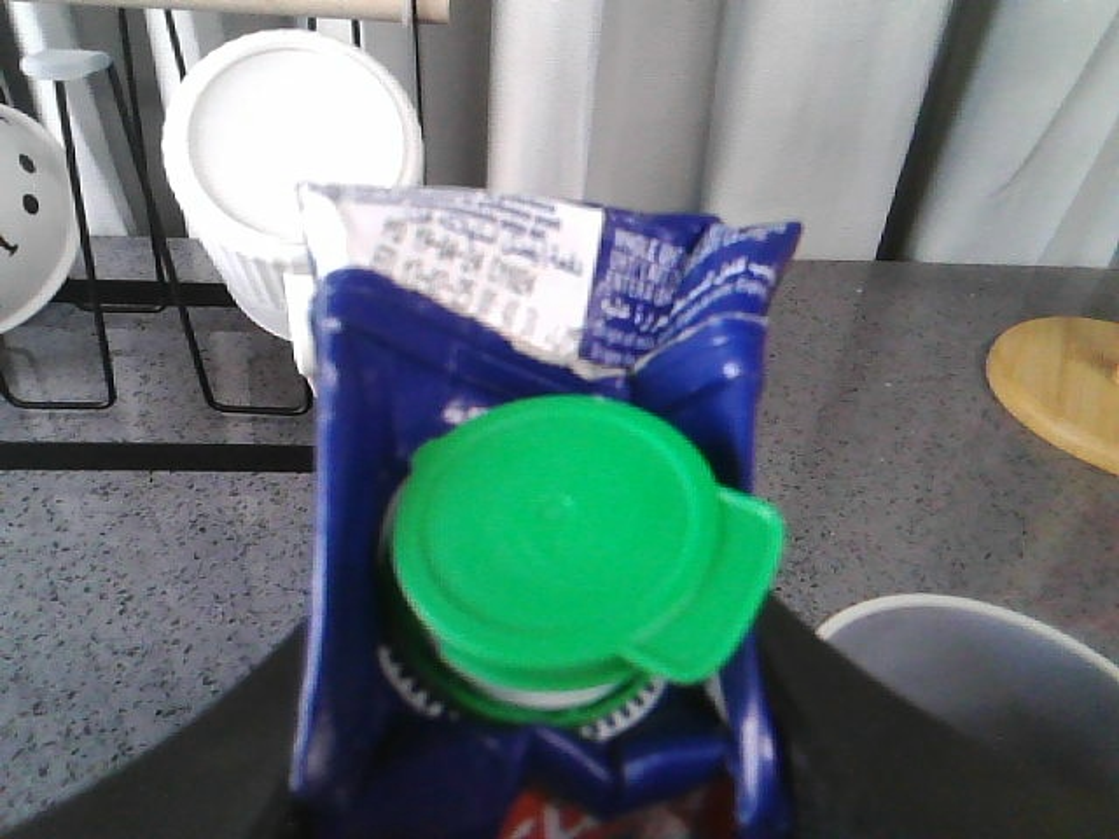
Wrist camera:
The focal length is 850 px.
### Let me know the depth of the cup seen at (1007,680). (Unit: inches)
About 9 in.

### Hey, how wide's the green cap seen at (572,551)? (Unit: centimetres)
3 cm, roughly.

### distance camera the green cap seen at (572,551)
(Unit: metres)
The depth is 0.07 m.

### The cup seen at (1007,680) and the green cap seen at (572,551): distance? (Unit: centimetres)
It's about 19 cm.

